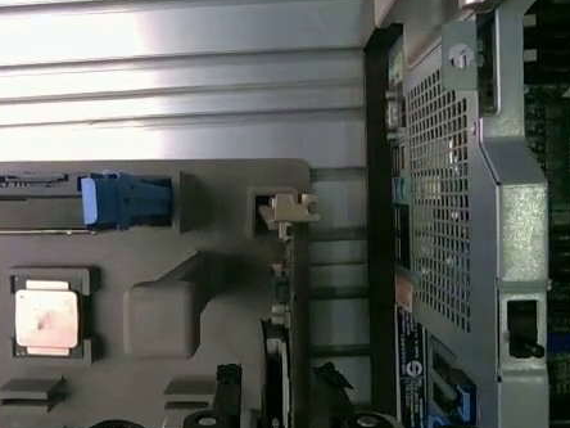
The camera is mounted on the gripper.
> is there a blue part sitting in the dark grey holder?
Yes, near its top edge.
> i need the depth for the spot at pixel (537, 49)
31.4 centimeters
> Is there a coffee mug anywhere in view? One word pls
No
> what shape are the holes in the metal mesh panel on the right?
The holes look square, laid out in a regular grid.
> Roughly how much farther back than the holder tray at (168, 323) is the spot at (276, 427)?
6.6 centimeters
